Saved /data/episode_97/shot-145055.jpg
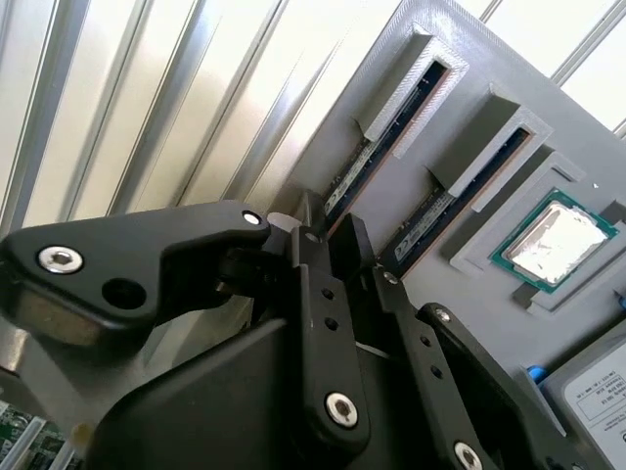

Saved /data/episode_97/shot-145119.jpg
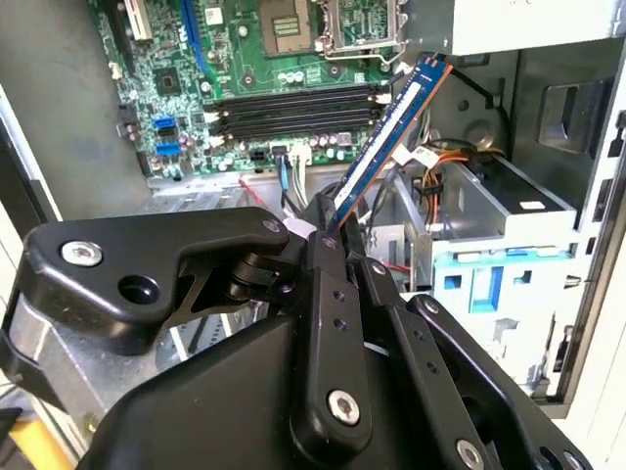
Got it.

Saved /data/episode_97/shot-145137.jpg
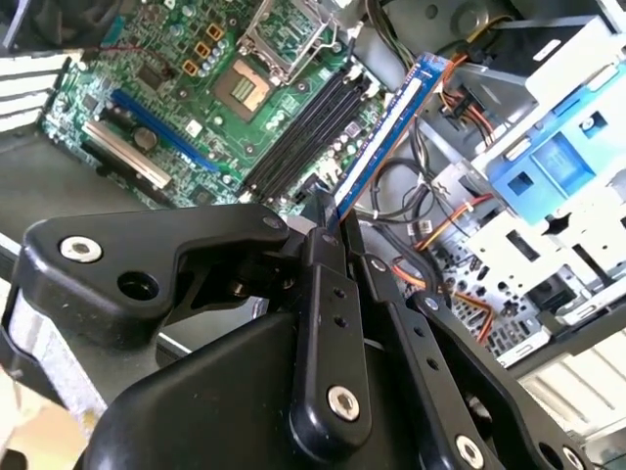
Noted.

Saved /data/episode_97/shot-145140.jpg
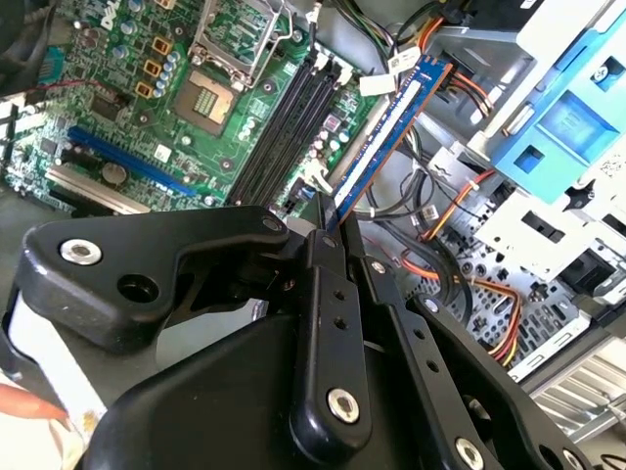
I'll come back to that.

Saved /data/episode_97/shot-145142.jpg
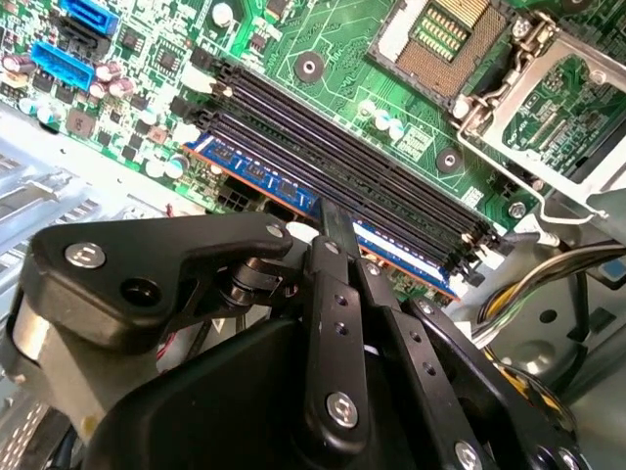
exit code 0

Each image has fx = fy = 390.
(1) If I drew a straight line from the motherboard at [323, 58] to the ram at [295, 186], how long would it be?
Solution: It comes to 54 millimetres.
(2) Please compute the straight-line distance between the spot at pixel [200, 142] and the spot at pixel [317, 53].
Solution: 60 millimetres or so.
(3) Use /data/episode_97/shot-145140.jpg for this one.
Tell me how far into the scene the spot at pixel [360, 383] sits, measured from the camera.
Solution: The depth is 69 millimetres.
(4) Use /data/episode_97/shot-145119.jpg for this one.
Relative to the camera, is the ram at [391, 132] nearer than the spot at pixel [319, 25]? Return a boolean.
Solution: true
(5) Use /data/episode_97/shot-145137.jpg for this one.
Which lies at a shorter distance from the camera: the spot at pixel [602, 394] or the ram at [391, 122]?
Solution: Going with the ram at [391, 122].
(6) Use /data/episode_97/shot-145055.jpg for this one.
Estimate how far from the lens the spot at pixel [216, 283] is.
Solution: Its depth is about 103 millimetres.
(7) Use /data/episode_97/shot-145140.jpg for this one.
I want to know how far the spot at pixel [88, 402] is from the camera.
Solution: It's 61 millimetres away.
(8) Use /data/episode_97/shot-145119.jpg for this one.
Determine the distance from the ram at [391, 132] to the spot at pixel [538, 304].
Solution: They're about 182 millimetres apart.
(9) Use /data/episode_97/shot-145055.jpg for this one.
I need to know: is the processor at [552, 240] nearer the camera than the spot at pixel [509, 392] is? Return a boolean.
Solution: false
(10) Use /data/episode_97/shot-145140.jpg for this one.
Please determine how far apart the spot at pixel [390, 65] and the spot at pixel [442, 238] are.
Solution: They're about 178 millimetres apart.
